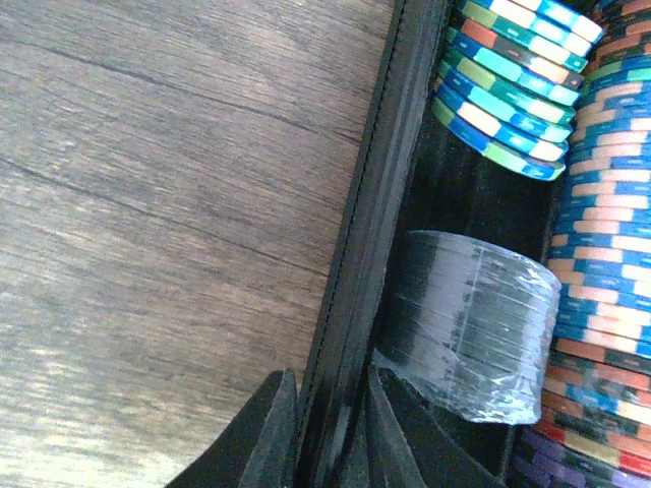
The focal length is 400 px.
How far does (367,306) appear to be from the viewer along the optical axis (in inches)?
3.33

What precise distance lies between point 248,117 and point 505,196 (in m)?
0.078

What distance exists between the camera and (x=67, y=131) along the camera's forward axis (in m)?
0.099

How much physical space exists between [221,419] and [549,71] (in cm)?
12.1

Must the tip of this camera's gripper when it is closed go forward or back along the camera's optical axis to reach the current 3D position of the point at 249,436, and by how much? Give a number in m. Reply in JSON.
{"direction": "back", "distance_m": 0.034}

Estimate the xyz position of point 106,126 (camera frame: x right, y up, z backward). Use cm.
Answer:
(-5.7, 3.1, -10.1)

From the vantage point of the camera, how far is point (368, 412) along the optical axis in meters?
0.084

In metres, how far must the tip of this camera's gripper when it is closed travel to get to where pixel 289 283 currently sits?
0.032

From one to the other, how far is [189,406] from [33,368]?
38mm

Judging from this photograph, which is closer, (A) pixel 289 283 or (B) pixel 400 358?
(B) pixel 400 358

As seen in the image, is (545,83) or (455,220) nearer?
(545,83)

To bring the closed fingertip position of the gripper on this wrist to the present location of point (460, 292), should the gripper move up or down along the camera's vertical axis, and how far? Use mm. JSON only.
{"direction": "up", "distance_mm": 25}

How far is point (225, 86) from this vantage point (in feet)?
0.359

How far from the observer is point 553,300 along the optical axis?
0.090 meters

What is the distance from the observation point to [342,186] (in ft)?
0.385

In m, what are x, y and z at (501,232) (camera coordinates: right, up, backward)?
(0.051, 0.005, -0.118)

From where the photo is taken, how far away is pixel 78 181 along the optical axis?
9.9 cm

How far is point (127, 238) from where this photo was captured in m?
0.102

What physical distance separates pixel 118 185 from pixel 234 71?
44 mm

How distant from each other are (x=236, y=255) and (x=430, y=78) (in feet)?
0.218

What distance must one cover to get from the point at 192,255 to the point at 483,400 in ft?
0.257

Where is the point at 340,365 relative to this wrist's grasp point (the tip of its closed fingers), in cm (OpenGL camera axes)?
(0.2, 0.9, 1.0)

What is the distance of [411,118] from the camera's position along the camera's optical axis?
0.287ft

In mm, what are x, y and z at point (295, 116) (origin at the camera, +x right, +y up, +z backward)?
(-10, 38, -114)

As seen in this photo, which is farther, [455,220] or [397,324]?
[455,220]
